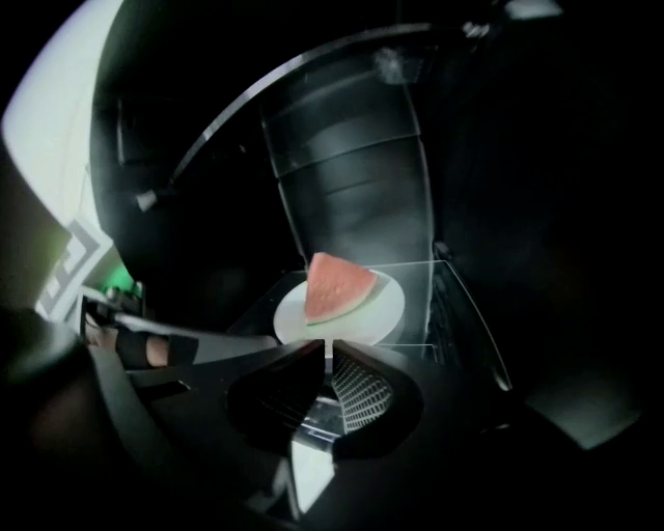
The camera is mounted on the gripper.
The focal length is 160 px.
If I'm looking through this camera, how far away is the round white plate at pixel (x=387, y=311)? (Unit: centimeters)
about 14.8 cm
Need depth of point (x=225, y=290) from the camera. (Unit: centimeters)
about 19.8 cm
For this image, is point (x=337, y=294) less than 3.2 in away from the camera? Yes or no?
no
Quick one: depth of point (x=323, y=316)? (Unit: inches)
about 6.2 in
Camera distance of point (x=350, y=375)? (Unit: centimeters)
about 8.1 cm
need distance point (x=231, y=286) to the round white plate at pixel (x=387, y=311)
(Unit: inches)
about 8.3 in
